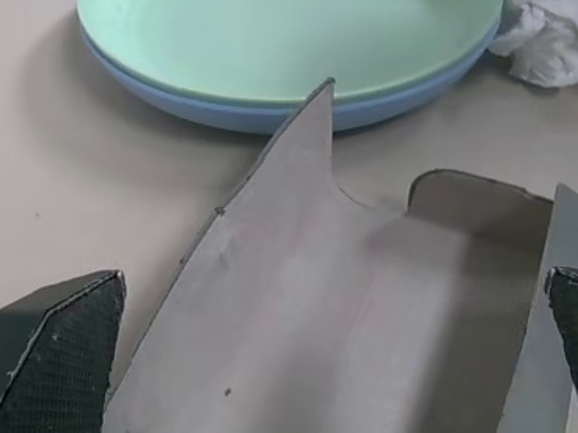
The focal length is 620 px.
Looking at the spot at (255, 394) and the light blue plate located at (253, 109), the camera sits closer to the spot at (255, 394).
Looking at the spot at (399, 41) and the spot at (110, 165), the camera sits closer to the spot at (110, 165).
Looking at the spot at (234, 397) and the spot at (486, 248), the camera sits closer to the spot at (234, 397).
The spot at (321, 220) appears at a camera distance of 8.6 inches.
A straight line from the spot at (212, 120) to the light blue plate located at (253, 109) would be 0.7 inches long.
